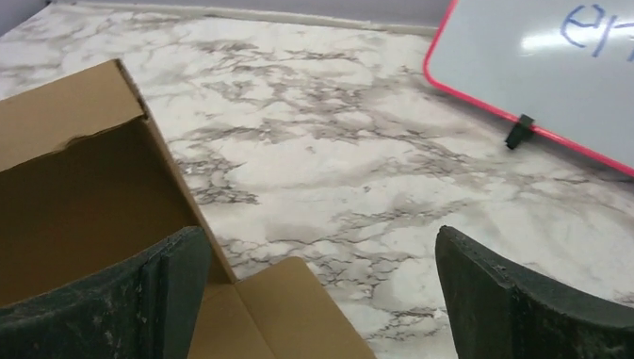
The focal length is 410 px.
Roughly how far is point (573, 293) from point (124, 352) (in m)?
0.098

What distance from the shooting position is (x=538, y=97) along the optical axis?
0.382m

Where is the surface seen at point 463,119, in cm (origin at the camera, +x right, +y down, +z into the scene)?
(15.9, -6.6, 43.8)

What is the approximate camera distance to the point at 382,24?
59.7 cm

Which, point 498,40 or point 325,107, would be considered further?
point 325,107

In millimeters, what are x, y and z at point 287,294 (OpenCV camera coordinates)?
(-23, 91, 323)

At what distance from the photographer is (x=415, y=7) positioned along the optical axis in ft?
1.885

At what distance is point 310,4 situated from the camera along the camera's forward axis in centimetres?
62.5

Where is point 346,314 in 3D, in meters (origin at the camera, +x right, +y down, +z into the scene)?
(0.023, 0.103, 0.309)

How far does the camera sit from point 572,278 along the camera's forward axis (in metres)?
0.307

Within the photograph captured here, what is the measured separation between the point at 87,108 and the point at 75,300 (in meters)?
0.154

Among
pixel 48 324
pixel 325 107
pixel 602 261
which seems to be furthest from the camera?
pixel 325 107

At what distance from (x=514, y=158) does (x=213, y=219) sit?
0.973 ft

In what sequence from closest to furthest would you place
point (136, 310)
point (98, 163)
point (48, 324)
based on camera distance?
point (48, 324) → point (136, 310) → point (98, 163)

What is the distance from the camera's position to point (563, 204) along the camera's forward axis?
35.2 centimetres

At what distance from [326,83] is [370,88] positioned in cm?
5.5

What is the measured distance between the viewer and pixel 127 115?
201mm

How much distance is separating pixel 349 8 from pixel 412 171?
32.9 centimetres

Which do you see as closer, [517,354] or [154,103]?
[517,354]

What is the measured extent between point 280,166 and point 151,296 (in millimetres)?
318

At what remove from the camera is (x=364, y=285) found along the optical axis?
323 mm

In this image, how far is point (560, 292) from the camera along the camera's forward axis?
0.082m

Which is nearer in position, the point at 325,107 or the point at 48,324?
the point at 48,324
